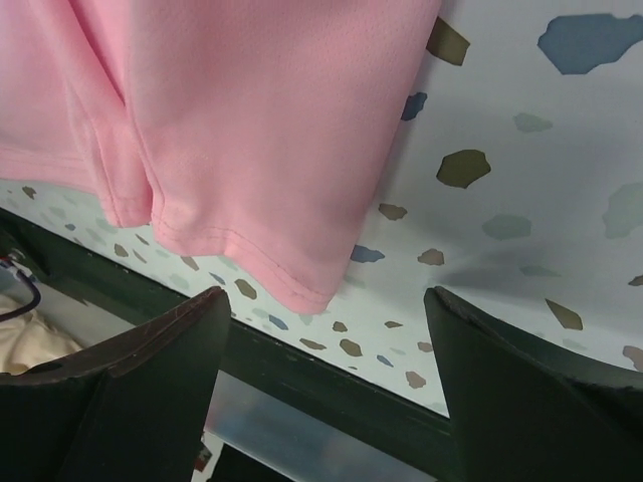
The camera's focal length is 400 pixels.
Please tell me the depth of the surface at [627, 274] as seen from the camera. Close to 117mm.
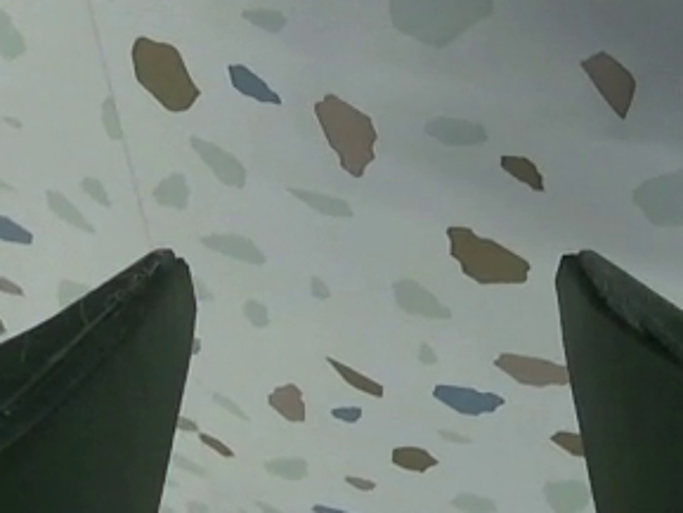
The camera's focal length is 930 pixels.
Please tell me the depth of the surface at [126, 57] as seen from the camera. Close to 192mm.
